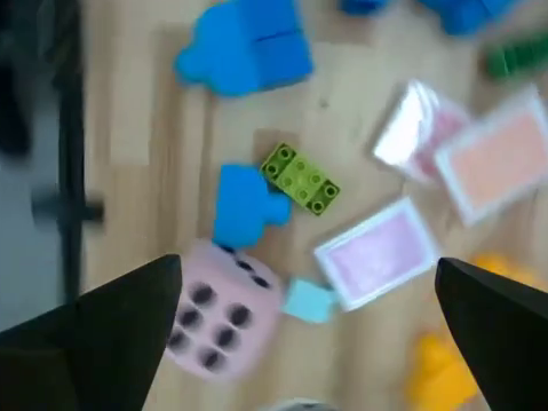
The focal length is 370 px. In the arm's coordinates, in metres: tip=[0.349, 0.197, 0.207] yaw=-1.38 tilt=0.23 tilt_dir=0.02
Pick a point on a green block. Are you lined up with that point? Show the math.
Green block: pixel (299, 181)
Spot straight below the gripper: (280, 200)
Gap right in the image ≈ 0.015 m
Gap up in the image ≈ 0.015 m
Image right, in the arm's axes = (cos(yaw), sin(yaw)) = (cos(-1.38), sin(-1.38)) = (0.190, -0.982)
Image up, in the arm's axes = (-sin(yaw), cos(yaw)) = (0.982, 0.190)
Move = gap right × image right + gap up × image up = 0.015 × (0.190, -0.982) + 0.015 × (0.982, 0.190) = (0.018, -0.012) m
Target = tip + move = (0.349, 0.197) + (0.018, -0.012) = (0.367, 0.185) m
Distance to move = √(0.018² + (-0.012)²) = 0.022 m
Lined up (within 0.02 m)? 0.022 ≥ 0.02, so no
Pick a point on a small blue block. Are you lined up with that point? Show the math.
Small blue block: pixel (247, 206)
Spot straight below the gripper: (280, 200)
Gap right in the image ≈ -0.026 m
Gap up in the image ≈ -0.004 m
Image right, in the arm's axes = (cos(yaw), sin(yaw)) = (cos(-1.38), sin(-1.38)) = (0.190, -0.982)
Image up, in the arm's axes = (-sin(yaw), cos(yaw)) = (0.982, 0.190)
Move = gap right × image right + gap up × image up = -0.026 × (0.190, -0.982) + (-0.004) × (0.982, 0.190) = (-0.009, 0.025) m
Target = tip + move = (0.349, 0.197) + (-0.009, 0.025) = (0.340, 0.222) m
Distance to move = √((-0.009)² + 0.025²) = 0.027 m
Lined up (within 0.02 m)? 0.027 ≥ 0.02, so no
